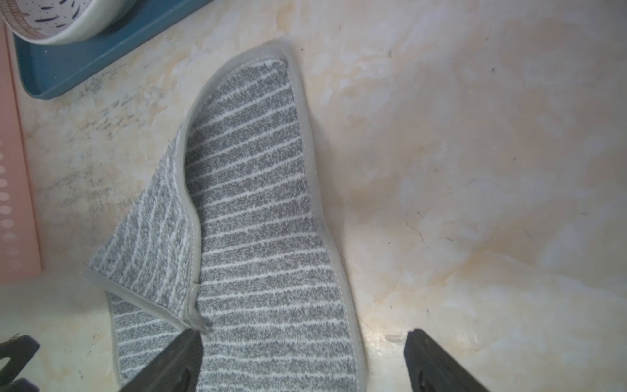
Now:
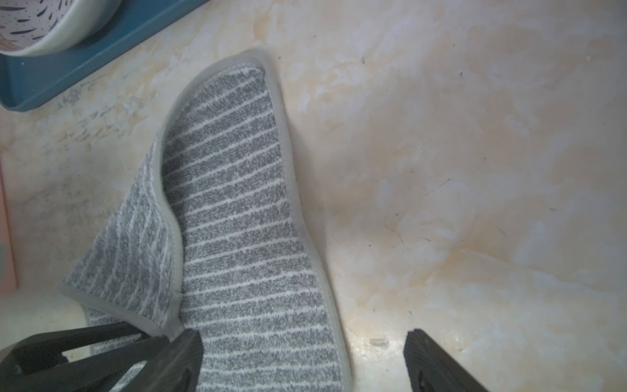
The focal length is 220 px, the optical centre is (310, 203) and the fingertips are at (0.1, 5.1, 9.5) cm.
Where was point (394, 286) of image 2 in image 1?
[412, 284]
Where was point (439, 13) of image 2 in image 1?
[472, 6]
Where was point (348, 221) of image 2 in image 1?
[368, 217]
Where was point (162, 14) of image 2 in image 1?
[184, 2]
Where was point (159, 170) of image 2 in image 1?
[182, 161]
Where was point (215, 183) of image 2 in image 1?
[234, 175]
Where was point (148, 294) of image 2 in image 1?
[164, 283]
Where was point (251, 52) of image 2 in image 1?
[274, 43]
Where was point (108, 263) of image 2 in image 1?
[128, 251]
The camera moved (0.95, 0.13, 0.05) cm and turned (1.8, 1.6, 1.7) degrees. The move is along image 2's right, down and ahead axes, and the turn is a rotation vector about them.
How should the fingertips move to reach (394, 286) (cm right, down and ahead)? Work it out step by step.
Match in image 1: (412, 284)
Lens distortion: small
Without the rotation = (412, 284) rotated by (-1.8, -1.6, -1.7) degrees = (408, 288)
Disparity in x = 408 - 394 = 14 px
Pixels from centre = 408 - 310 = 98 px
Depth = (focal length * move right - pixels from centre * move ahead) / disparity = (220 * 0.95 - 98 * 0.05) / 14 = (209 - 4.9) / 14 = 204.1 / 14 = 14.6 cm
Right of the camera: about 5.6 cm
Down from the camera: about 5.2 cm
From the fingertips = (right, down, depth) - fingertips = (5.6, 5.2, 14.6) - (0.1, 5.1, 9.5) = (5.5, 0.1, 5.1) cm
Between the fingers? no
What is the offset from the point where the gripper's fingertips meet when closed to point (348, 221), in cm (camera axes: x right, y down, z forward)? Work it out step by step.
Match in image 1: (368, 217)
Lens distortion: small
Without the rotation = (368, 217) rotated by (-1.8, -1.6, -1.7) degrees = (362, 222)
Disparity in x = 362 - 348 = 14 px
Pixels from centre = 362 - 310 = 52 px
Depth = (focal length * move right - pixels from centre * move ahead) / disparity = (220 * 0.95 - 52 * 0.05) / 14 = (209 - 2.6) / 14 = 206.4 / 14 = 14.7 cm
Right of the camera = (x - centre x) * depth / focal length = (348 - 310) * 14.7 / 220 = 2.5 cm
Down from the camera = (y - centre y) * depth / focal length = (221 - 203) * 14.7 / 220 = 1.2 cm
From the fingertips = (right, down, depth) - fingertips = (2.5, 1.2, 14.7) - (0.1, 5.1, 9.5) = (2.4, -3.9, 5.2) cm
Between the fingers? no
